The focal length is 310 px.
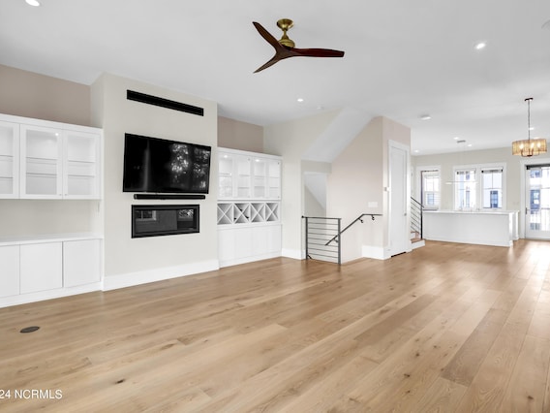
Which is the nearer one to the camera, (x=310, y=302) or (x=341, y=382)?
(x=341, y=382)

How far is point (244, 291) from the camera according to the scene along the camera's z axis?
434 centimetres

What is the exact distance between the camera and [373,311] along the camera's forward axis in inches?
137

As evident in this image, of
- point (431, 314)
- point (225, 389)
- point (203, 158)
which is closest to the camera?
point (225, 389)

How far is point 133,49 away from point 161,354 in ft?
11.1

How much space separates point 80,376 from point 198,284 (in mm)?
2456

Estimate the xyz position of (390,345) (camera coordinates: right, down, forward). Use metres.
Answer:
(1.00, 1.20, 2.65)

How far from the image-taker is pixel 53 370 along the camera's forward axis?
2.37m

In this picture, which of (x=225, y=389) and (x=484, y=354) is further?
(x=484, y=354)

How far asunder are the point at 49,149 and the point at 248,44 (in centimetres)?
292

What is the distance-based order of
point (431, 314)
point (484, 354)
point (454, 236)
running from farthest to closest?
point (454, 236)
point (431, 314)
point (484, 354)

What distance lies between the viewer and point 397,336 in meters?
2.82

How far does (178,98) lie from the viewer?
5165mm

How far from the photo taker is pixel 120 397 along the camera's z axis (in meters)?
2.02

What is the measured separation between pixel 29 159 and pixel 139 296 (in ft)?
7.30

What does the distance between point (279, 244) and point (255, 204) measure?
3.54 ft

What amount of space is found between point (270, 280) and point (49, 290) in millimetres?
2920

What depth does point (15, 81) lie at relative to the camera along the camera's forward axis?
14.2 ft

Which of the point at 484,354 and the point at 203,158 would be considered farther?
the point at 203,158

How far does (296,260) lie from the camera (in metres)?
6.54

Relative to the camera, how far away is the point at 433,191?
11553 mm

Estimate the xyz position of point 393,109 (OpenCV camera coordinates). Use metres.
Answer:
(2.32, -1.90, 6.01)

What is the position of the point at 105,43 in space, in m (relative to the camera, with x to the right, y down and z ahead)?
(-1.95, -1.87, 3.65)
